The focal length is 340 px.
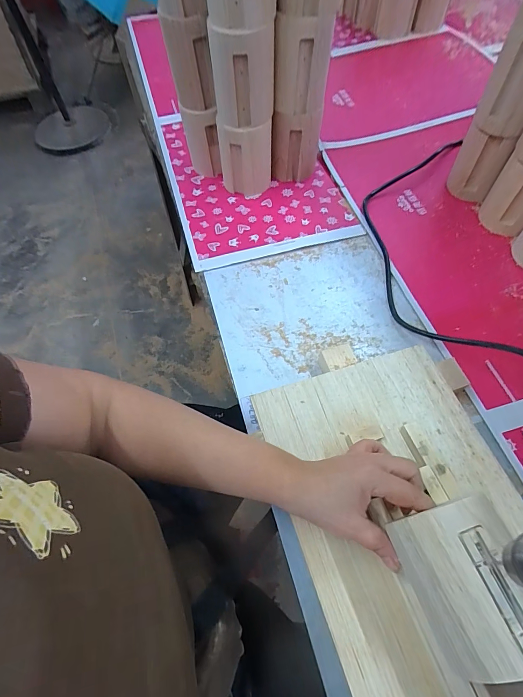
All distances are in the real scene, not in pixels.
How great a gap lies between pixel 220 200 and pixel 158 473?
47.0 cm

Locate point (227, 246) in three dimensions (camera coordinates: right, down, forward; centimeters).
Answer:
(-5.2, -15.0, 53.5)

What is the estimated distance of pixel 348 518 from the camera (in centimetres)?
25.7

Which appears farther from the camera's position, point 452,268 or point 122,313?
point 122,313

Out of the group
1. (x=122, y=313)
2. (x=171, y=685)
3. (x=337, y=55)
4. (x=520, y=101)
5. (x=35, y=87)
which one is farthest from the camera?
(x=35, y=87)

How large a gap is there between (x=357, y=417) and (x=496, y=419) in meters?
0.170

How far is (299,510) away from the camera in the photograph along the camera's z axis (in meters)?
0.268

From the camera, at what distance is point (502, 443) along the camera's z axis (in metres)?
0.376

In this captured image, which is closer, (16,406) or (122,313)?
(16,406)

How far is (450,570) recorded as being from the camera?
218 mm

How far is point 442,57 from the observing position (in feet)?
2.697

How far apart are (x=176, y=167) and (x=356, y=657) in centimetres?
73.6

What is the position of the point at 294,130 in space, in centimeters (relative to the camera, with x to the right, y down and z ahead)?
(4.8, -32.3, 55.5)

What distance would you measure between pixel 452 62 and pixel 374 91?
7.55 inches

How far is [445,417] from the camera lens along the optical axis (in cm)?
35.9

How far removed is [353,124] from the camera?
2.359 feet

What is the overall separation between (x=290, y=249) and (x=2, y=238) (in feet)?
5.618

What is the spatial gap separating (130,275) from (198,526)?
1.309 meters

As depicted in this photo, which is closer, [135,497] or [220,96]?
[135,497]

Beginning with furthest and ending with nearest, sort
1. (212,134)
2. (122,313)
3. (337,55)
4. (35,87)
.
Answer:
(35,87) > (122,313) > (337,55) > (212,134)

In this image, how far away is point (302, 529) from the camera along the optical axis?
30.0cm

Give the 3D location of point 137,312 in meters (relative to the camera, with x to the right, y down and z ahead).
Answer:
(-0.484, -0.130, 1.340)

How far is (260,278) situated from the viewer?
1.655ft
